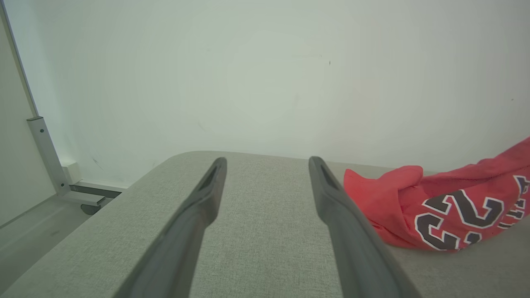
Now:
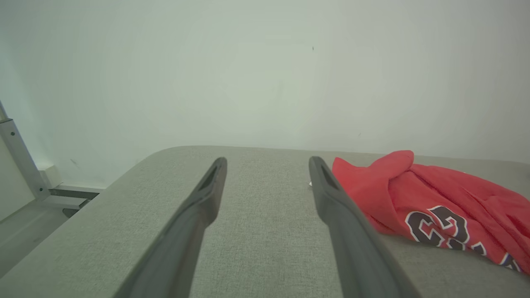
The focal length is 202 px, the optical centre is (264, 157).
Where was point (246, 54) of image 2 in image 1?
[265, 66]
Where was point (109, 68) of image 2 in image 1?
[136, 74]
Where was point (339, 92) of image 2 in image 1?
[354, 105]
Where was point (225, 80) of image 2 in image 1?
[243, 89]
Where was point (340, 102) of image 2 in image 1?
[355, 115]
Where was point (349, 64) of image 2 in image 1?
[365, 79]
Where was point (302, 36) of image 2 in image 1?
[320, 51]
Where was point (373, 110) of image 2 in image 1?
[387, 124]
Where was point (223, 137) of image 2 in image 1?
[238, 144]
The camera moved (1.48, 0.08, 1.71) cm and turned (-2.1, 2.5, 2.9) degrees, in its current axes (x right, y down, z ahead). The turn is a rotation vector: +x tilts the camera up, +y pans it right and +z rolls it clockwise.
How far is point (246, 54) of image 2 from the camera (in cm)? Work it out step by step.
Match in image 1: (265, 66)
Lens distortion: small
Corrected for the turn = (265, 66) rotated by (2.1, -2.5, -2.9) degrees = (251, 57)
Parallax in x = 251 - 246 = 5 px, too small to triangulate
Depth by eye: about 58.0 cm
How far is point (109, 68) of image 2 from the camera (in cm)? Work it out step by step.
Match in image 1: (136, 74)
Lens distortion: small
Corrected for the turn = (136, 74) rotated by (2.1, -2.5, -2.9) degrees = (117, 70)
Parallax in x = 117 - 109 = 8 px, too small to triangulate
Depth by eye: about 61.5 cm
